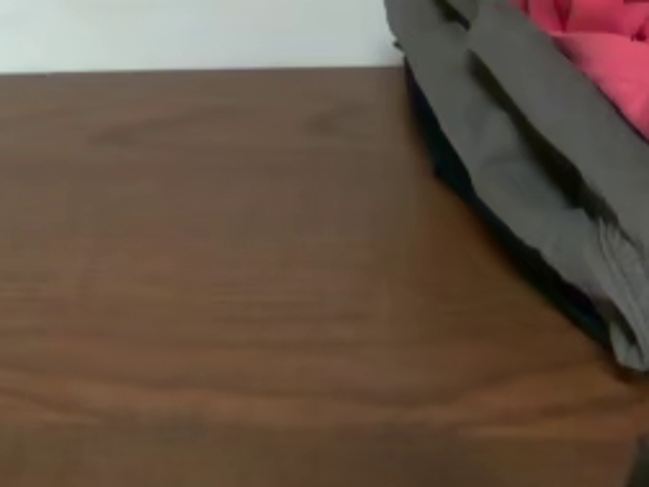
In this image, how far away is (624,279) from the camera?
1.045 feet

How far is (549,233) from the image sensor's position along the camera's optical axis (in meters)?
0.344

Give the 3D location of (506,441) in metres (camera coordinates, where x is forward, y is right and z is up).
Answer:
(0.330, 0.066, -0.074)

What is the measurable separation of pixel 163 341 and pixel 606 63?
0.221 metres

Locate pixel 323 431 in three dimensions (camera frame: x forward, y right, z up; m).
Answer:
(0.331, -0.002, -0.073)

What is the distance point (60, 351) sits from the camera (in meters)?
0.364

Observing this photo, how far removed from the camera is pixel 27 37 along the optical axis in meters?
0.593

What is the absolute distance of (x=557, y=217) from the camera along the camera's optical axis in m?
0.345

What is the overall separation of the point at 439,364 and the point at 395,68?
1.003 ft

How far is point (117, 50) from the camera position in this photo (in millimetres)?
602

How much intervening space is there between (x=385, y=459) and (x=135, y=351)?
0.119 m

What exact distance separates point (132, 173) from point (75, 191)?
0.036 meters

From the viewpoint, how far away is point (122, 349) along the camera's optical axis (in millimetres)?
367

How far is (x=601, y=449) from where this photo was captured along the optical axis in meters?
0.328

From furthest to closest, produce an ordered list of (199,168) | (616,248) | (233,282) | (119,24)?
1. (119,24)
2. (199,168)
3. (233,282)
4. (616,248)

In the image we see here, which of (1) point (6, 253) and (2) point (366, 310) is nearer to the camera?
(2) point (366, 310)

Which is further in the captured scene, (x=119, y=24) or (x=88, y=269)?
(x=119, y=24)

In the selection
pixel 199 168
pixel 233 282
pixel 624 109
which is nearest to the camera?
pixel 624 109

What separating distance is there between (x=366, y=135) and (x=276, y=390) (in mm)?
228

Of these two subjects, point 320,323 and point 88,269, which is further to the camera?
point 88,269

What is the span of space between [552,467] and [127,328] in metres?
0.185

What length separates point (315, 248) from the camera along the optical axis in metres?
0.431

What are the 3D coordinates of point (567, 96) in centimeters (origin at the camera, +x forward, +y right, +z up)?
(35.6, 9.8, 6.0)
